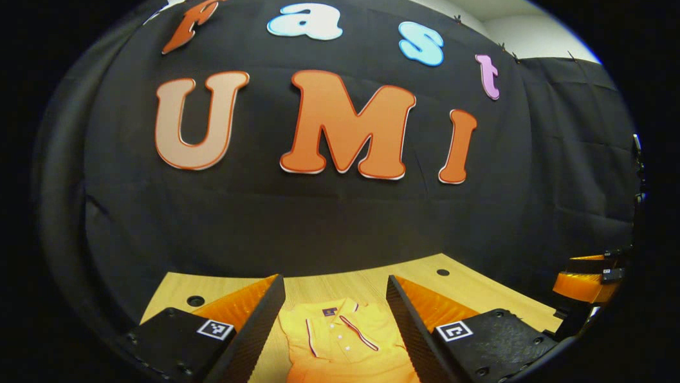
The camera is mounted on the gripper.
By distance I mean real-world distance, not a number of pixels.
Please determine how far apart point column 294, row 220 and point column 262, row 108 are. 35.9 cm
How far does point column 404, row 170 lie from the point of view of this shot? 63.7 cm
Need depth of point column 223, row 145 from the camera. 44.0 cm
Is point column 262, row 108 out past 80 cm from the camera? nope
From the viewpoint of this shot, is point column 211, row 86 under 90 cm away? yep
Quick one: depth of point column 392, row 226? 70.3 cm
